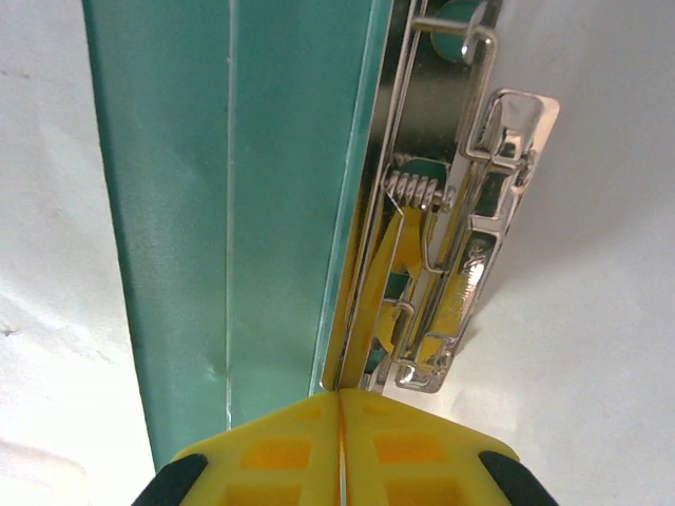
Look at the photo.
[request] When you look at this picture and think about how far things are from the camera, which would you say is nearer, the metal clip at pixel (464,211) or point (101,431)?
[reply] The metal clip at pixel (464,211)
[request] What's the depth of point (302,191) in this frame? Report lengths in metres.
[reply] Approx. 0.072 metres
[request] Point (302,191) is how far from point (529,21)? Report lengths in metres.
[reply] Approx. 0.043 metres
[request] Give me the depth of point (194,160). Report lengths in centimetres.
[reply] Approx. 6.9 centimetres
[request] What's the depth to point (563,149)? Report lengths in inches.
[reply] Approx. 2.7 inches
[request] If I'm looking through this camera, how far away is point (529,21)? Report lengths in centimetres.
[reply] Approx. 5.9 centimetres
